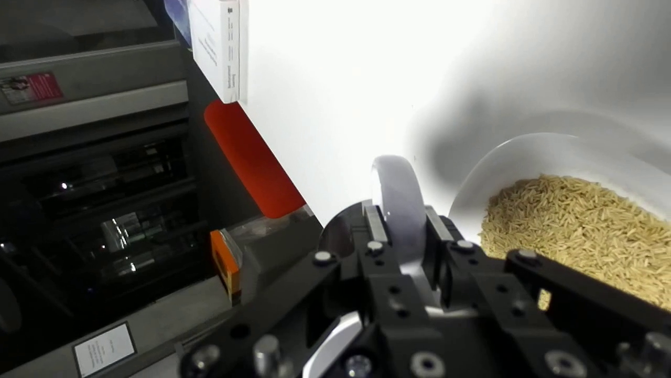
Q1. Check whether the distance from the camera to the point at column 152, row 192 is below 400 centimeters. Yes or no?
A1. No.

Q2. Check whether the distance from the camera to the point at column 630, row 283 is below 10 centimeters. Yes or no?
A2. No.

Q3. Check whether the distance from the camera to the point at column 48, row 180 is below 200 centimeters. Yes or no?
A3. No.

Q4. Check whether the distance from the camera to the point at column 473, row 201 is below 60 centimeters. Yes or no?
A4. Yes.

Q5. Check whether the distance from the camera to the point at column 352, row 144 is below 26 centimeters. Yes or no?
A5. No.

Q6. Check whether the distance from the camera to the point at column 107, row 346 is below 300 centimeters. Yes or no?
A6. Yes.

